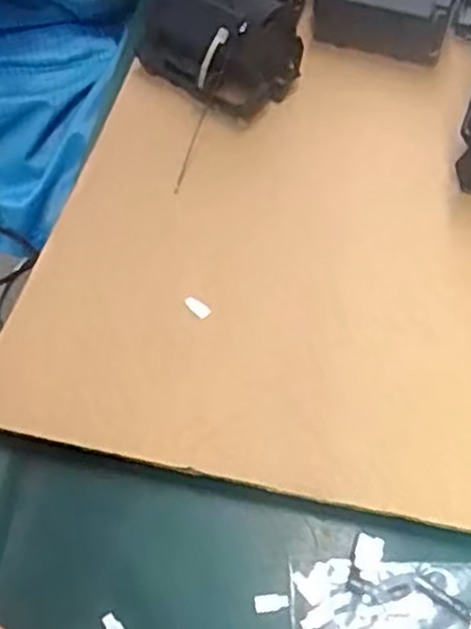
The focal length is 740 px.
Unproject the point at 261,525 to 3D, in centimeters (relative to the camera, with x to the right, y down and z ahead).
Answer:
(0.9, 6.9, 24.4)

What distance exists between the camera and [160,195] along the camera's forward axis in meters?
0.320

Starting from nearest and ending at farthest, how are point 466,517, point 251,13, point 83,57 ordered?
point 466,517 → point 251,13 → point 83,57

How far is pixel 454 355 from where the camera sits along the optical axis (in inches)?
10.82

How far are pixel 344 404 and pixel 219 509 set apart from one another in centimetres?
5.8

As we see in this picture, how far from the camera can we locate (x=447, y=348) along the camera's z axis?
0.277m

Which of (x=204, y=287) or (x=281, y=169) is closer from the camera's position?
(x=204, y=287)

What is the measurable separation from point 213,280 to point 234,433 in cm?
6.9

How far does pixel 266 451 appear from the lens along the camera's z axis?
0.250m

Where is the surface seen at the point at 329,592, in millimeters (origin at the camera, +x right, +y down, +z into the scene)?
(30, 88, 234)

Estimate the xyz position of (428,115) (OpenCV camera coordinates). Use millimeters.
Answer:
(92, -95, 350)

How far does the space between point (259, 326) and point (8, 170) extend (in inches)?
13.80

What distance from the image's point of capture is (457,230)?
0.312 metres

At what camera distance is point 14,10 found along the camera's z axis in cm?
52.1

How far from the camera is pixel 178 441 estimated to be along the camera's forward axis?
25.0cm

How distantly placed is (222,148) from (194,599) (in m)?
0.197

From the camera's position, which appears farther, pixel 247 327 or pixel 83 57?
pixel 83 57

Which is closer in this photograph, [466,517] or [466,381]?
[466,517]

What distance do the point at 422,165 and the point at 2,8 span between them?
34.4 centimetres

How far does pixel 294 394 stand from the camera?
10.48 inches

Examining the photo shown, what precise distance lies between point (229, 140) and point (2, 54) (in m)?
0.283

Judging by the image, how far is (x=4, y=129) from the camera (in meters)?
0.545

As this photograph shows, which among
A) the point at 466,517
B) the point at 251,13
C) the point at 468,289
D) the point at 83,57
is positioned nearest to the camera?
the point at 466,517
